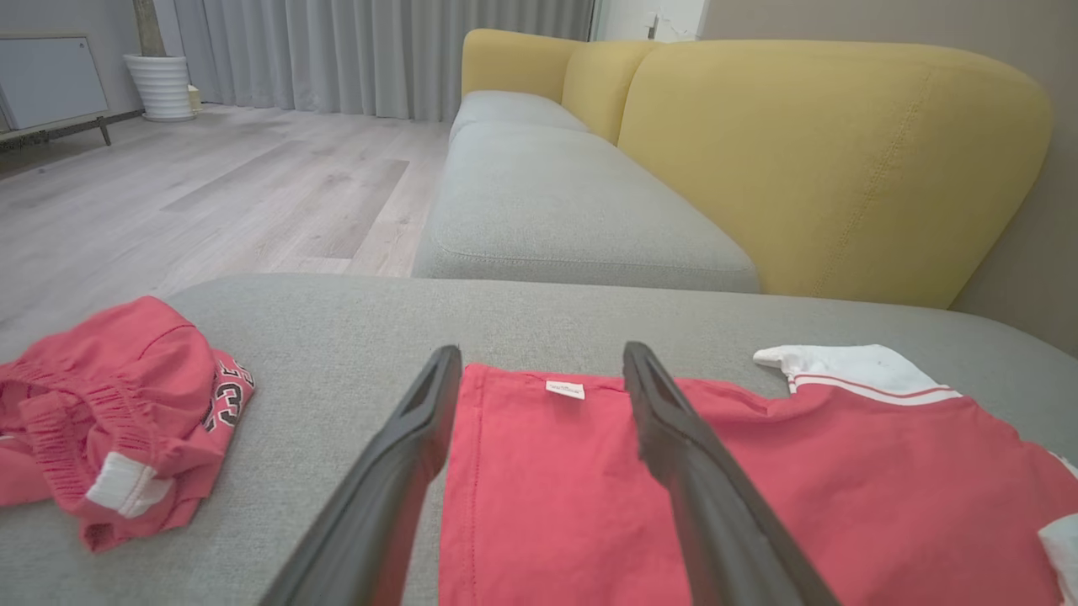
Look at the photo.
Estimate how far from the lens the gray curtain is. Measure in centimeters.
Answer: 313.9 cm
